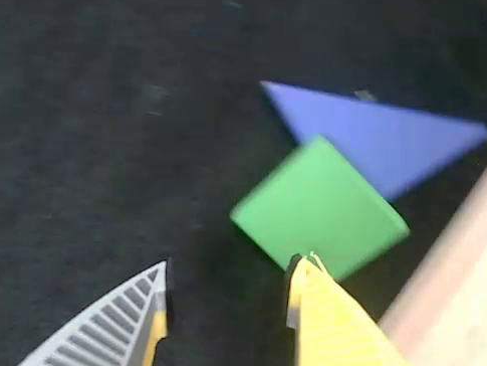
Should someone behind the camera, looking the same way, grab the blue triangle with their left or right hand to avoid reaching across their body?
Right.
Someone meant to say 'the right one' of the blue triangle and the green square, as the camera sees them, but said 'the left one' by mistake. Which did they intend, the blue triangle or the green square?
The blue triangle.
